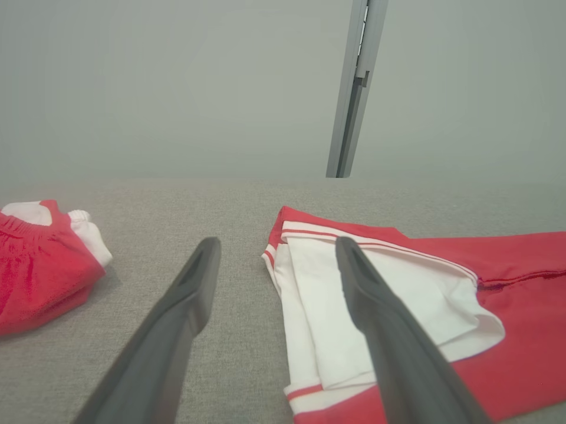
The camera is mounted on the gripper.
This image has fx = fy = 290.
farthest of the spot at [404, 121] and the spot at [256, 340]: The spot at [404, 121].
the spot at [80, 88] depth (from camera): 23.5 in.
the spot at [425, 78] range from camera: 26.5 in.
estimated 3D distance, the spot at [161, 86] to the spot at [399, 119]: 21.6 in.
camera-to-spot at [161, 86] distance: 24.3 in.
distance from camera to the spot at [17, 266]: 7.7 in.
